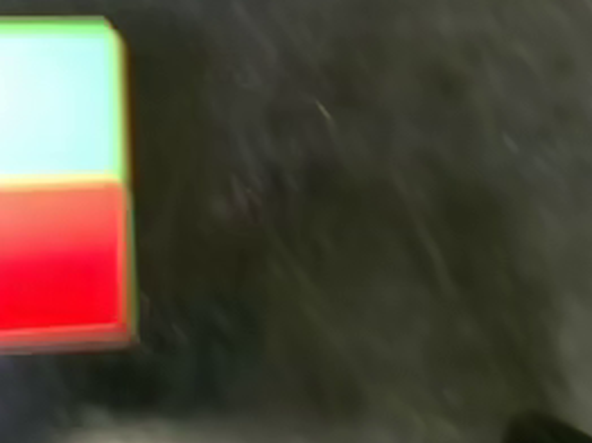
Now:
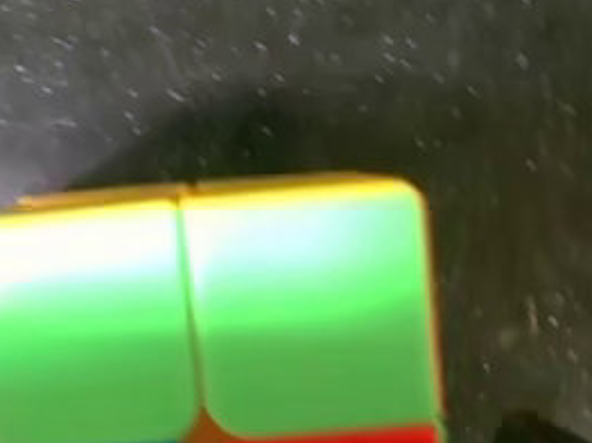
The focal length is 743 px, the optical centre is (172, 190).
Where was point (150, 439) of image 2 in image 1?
out of view
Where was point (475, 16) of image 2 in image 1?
out of view
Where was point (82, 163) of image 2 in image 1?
out of view
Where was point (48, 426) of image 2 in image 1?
out of view
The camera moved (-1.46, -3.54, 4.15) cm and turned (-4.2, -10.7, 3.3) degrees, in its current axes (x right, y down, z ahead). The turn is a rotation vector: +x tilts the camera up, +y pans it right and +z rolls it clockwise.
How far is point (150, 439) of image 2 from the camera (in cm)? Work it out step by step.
Same point in image 1: out of view, so can't triangulate
Depth by eye ≈ 8.0 cm
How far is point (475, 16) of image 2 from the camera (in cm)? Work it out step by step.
Same point in image 1: out of view, so can't triangulate
Depth by eye ≈ 12.6 cm
